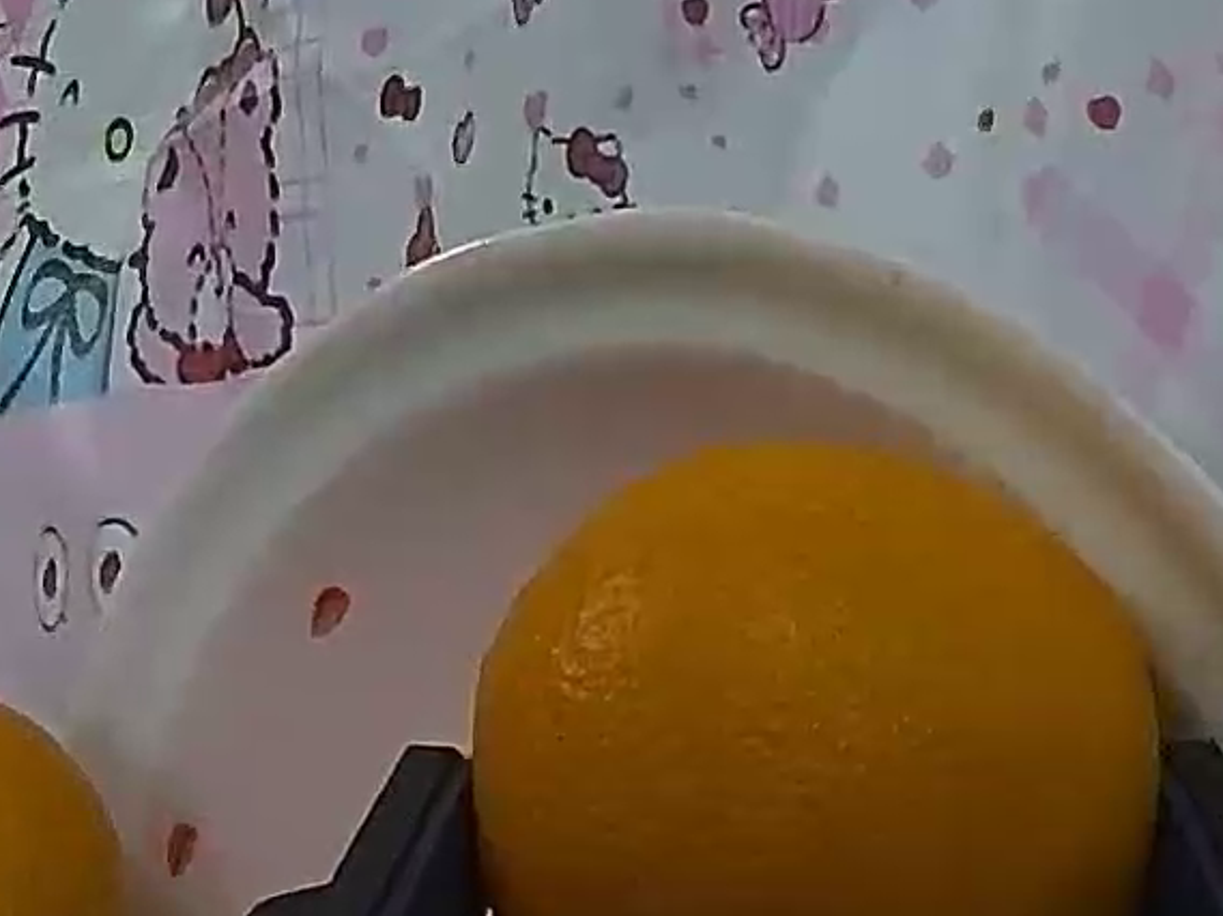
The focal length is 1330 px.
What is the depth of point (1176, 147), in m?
0.14
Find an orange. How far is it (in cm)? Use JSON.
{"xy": [811, 736], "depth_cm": 9.6}
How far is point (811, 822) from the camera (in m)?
0.09
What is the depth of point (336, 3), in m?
0.20
